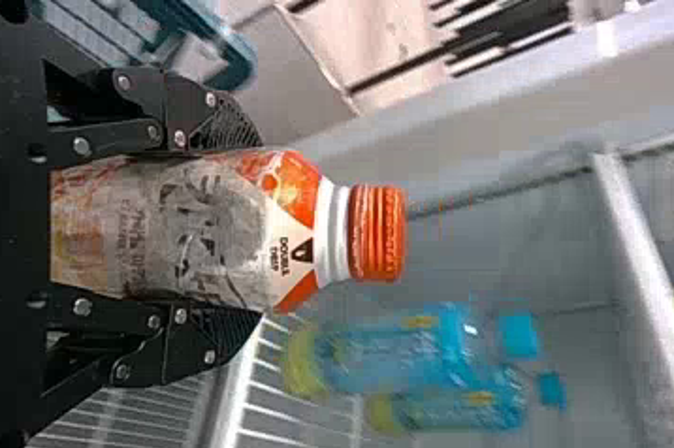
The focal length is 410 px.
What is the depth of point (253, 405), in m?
0.313
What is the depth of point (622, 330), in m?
0.475
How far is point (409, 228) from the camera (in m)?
0.400
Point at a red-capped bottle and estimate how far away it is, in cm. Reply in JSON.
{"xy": [226, 228], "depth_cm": 14.1}
